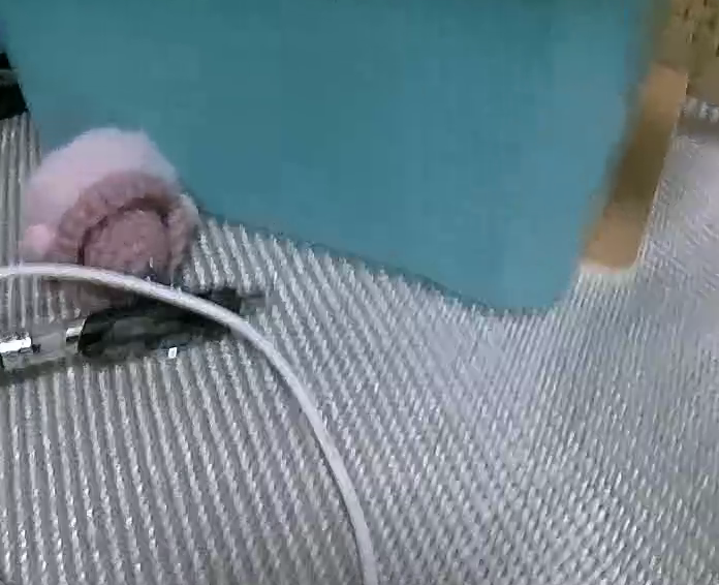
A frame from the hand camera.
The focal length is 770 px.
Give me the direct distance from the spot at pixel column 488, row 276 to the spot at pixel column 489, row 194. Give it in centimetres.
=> approximately 3.3 cm
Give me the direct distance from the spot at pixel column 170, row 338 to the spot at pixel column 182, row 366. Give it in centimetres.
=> approximately 1.1 cm
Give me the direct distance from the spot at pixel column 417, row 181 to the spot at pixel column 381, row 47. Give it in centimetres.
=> approximately 4.4 cm
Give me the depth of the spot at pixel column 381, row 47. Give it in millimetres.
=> approximately 194 mm
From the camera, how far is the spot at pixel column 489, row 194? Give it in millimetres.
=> approximately 213 mm
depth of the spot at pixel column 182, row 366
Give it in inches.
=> approximately 8.9 in
